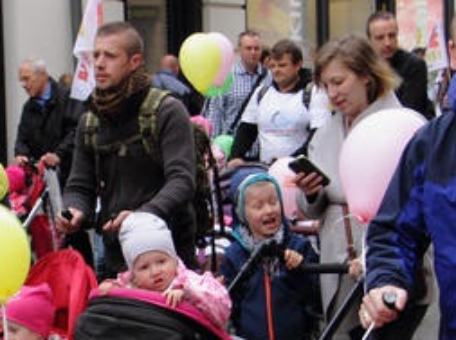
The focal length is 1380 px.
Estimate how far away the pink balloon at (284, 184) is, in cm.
643.0
